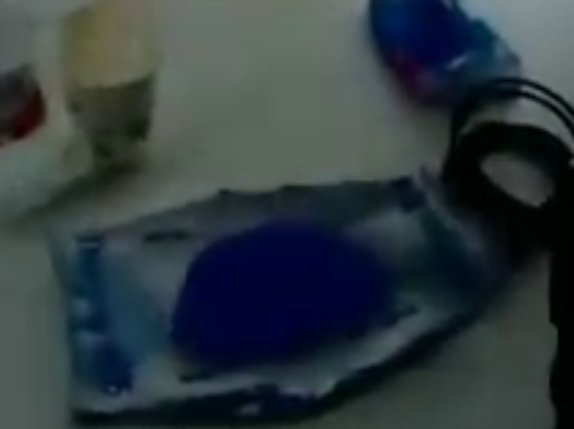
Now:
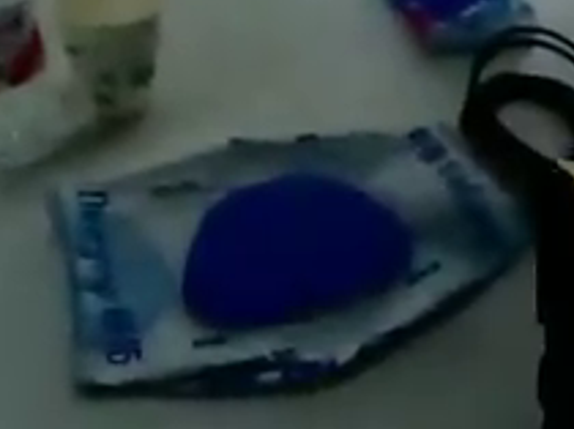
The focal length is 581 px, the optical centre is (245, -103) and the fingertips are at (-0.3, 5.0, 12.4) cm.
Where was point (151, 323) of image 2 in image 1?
[142, 359]
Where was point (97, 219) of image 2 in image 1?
[93, 263]
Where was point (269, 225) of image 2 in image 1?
[254, 270]
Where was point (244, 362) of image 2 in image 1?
[227, 395]
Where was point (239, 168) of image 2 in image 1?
[226, 216]
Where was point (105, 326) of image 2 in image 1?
[99, 361]
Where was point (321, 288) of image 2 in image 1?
[301, 328]
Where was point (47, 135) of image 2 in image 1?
[48, 184]
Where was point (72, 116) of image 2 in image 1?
[71, 167]
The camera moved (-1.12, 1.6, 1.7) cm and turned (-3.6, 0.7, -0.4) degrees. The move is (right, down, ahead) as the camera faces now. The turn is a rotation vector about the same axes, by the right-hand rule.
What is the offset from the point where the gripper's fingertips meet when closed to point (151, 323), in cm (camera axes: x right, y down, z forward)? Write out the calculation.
Match in image 1: (142, 359)
Lens distortion: too large to triangulate
Depth by eye ≈ 19.7 cm
Right of the camera ≈ -4.0 cm
Down from the camera ≈ 18.3 cm
Offset = (right, down, depth) − fingertips = (-4.0, 18.3, 19.7) − (-0.3, 5.0, 12.4) = (-3.7, 13.3, 7.3) cm
Is that point where the fingertips would close? no
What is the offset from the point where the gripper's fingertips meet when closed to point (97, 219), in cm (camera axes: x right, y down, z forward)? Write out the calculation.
Match in image 1: (93, 263)
Lens distortion: too large to triangulate
Depth by eye ≈ 24.3 cm
Right of the camera ≈ -7.2 cm
Down from the camera ≈ 15.6 cm
Offset = (right, down, depth) − fingertips = (-7.2, 15.6, 24.3) − (-0.3, 5.0, 12.4) = (-6.9, 10.6, 11.9) cm
Is that point where the fingertips would close? no
